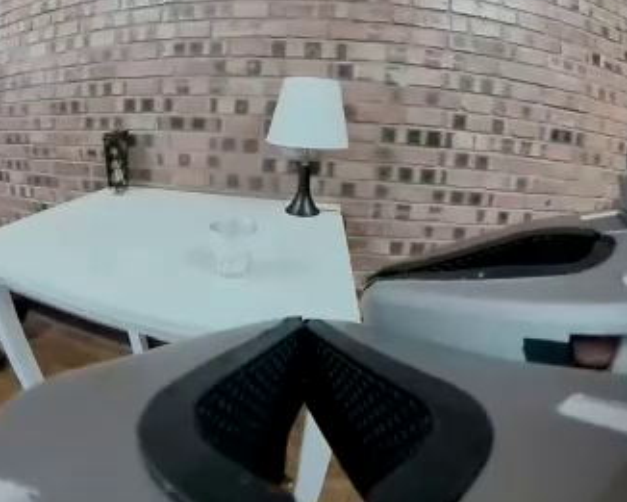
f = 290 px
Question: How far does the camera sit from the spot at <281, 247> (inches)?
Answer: 24.0

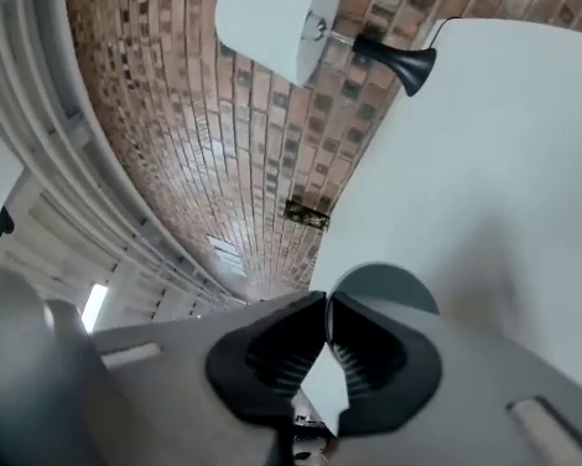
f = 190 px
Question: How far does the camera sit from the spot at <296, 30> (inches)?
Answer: 6.2

